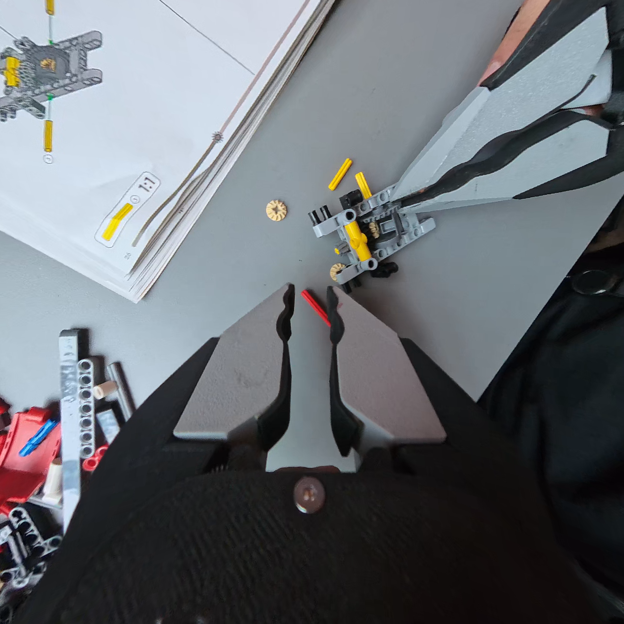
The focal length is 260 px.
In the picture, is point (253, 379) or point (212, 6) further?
point (212, 6)

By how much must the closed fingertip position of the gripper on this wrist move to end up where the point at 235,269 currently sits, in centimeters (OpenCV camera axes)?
(-4.9, -1.2, 1.4)

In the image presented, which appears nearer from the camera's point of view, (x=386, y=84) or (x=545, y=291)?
(x=386, y=84)

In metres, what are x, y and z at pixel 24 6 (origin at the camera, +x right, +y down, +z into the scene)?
(-0.144, -0.153, 0.131)

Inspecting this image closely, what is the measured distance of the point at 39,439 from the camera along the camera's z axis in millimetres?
141

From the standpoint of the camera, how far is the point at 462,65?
19.2cm

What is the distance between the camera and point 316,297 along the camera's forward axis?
18.0 cm

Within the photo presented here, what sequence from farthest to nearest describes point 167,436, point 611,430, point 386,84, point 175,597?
point 611,430 → point 386,84 → point 167,436 → point 175,597

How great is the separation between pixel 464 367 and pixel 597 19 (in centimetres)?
19.4

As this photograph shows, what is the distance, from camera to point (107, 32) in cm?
13.9

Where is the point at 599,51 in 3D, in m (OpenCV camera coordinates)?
(0.120, -0.109, 0.110)

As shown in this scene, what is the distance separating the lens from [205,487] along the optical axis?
0.051 m

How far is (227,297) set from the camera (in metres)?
0.167

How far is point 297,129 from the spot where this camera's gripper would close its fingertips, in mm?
105

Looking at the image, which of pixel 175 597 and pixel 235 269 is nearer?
pixel 175 597

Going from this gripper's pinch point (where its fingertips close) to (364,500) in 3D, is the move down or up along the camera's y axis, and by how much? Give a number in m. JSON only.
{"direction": "down", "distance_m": 0.050}

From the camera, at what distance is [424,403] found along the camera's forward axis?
0.235 ft

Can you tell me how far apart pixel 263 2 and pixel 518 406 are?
383 mm

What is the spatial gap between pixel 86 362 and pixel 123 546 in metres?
0.140

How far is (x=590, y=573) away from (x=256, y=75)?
497 mm

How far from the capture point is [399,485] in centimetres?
5.1

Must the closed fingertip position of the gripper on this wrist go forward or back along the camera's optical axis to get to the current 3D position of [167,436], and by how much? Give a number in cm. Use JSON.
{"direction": "back", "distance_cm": 8.9}

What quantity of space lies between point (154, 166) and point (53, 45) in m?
0.073

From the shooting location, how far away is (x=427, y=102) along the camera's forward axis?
0.618 ft

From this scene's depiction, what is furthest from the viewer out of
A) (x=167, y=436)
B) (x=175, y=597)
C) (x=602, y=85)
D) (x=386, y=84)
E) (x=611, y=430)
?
(x=611, y=430)

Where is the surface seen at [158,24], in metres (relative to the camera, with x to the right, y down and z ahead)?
(-0.084, -0.157, 0.143)

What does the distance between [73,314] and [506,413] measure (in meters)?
0.384
